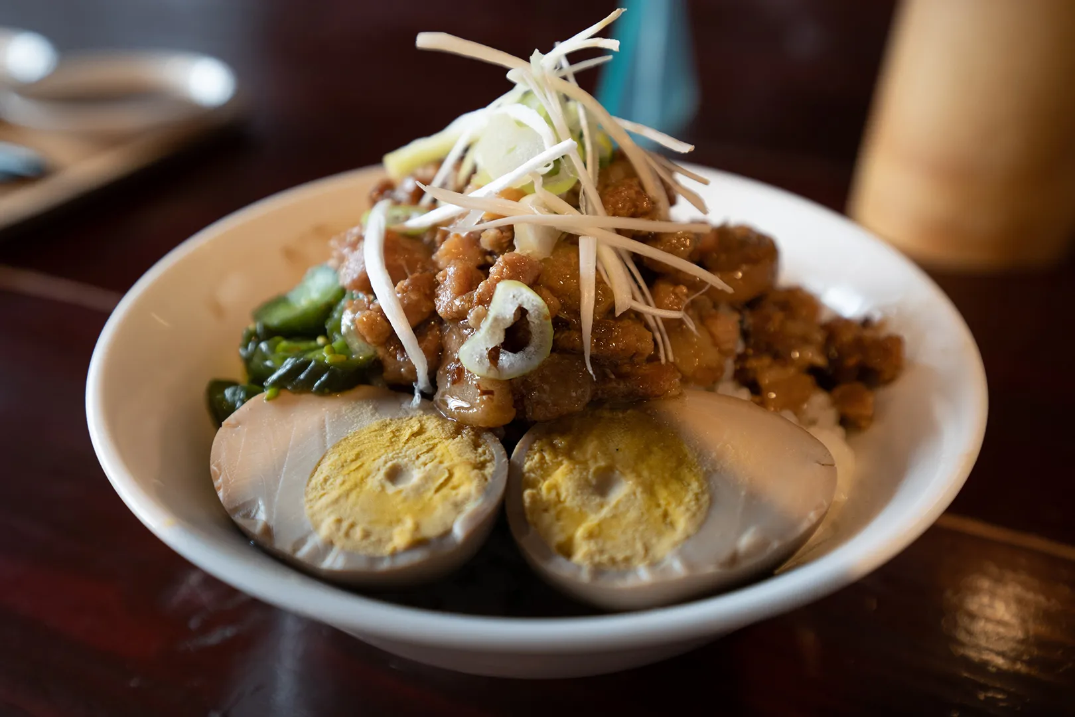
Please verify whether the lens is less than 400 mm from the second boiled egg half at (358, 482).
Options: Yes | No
Yes

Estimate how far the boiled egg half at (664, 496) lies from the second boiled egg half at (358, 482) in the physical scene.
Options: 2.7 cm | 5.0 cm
5.0 cm

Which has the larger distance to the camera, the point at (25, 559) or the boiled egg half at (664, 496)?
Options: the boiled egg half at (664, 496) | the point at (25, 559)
the point at (25, 559)

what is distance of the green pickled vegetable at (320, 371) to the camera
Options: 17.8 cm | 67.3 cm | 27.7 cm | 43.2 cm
17.8 cm

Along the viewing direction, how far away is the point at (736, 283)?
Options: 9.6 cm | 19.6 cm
19.6 cm

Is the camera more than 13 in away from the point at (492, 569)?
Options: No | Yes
No

